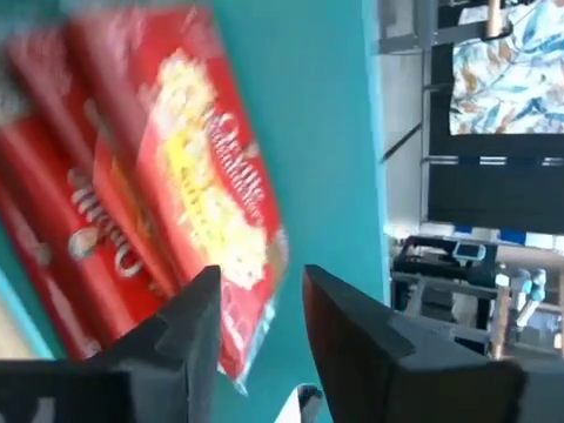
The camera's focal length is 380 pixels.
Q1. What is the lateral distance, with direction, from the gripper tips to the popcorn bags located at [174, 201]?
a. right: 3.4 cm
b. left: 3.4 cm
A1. b

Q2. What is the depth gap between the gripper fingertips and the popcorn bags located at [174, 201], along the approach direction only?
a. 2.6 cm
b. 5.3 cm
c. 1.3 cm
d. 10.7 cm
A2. b

